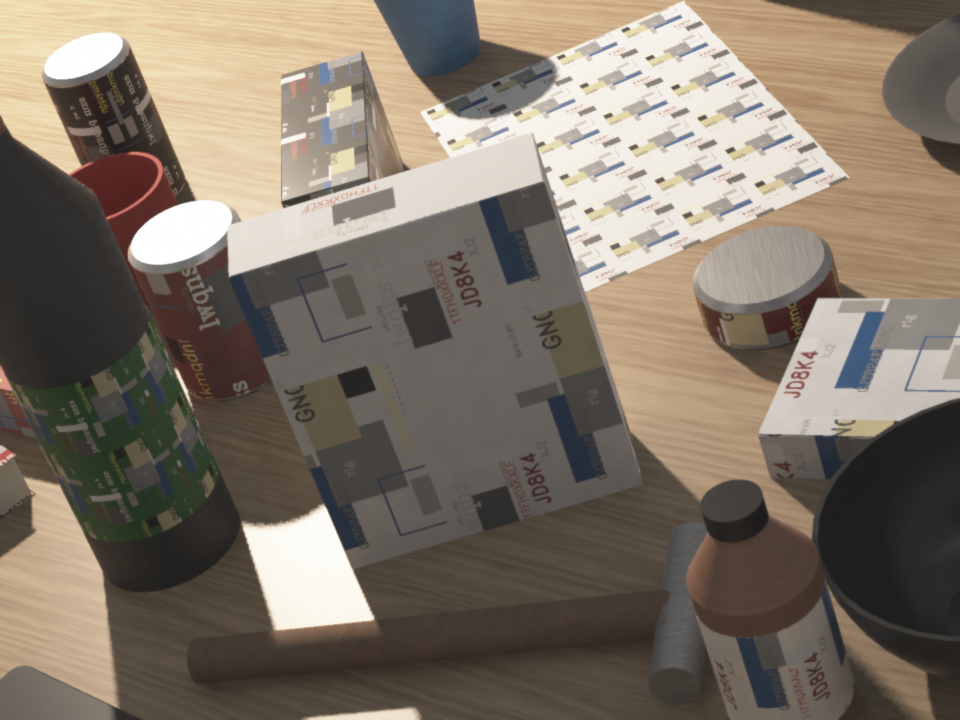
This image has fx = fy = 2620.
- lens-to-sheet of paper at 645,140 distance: 5.8 feet
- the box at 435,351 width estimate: 0.6 feet
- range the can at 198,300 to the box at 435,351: 0.8 feet
